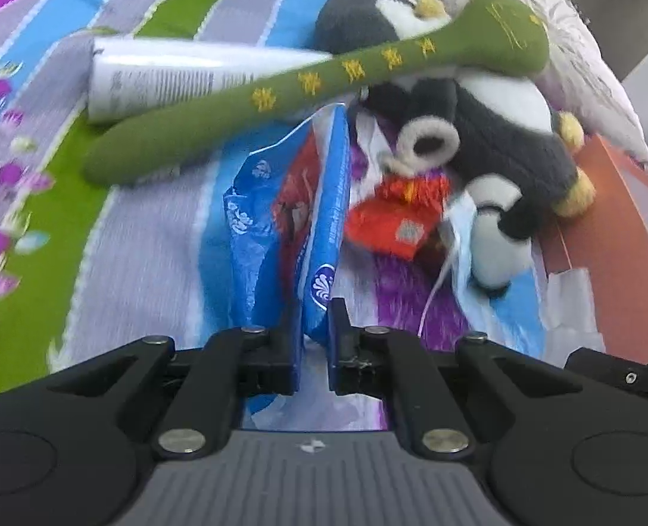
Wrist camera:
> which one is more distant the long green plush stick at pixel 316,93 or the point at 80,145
long green plush stick at pixel 316,93
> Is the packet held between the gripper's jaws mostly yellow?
No, the packet between the jaws is mostly blue.
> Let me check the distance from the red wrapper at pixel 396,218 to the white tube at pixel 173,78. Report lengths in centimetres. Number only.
17.7
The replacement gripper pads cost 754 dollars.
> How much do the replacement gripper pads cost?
The replacement gripper pads cost 754 dollars.
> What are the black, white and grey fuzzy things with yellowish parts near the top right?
Plush toys
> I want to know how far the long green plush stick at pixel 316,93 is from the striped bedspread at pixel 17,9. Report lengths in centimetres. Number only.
27.0
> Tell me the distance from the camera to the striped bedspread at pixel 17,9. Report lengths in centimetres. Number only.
26.2
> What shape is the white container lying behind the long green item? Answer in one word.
Cylindrical
